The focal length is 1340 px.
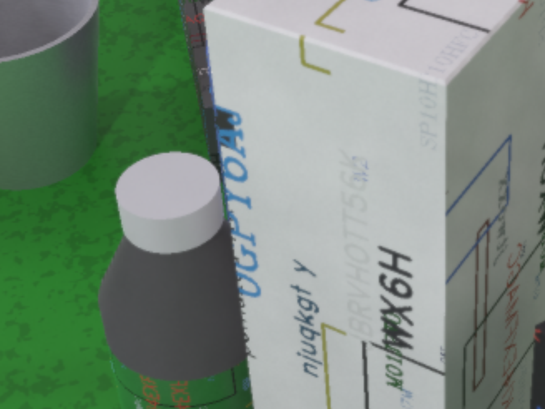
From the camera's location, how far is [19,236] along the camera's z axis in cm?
58.5

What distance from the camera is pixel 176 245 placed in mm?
387

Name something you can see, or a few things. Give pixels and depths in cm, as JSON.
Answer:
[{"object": "cup", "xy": [17, 97], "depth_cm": 56.5}, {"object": "box", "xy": [446, 142], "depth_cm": 29.3}]

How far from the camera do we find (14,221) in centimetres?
59.2

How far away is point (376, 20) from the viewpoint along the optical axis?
30.2 cm
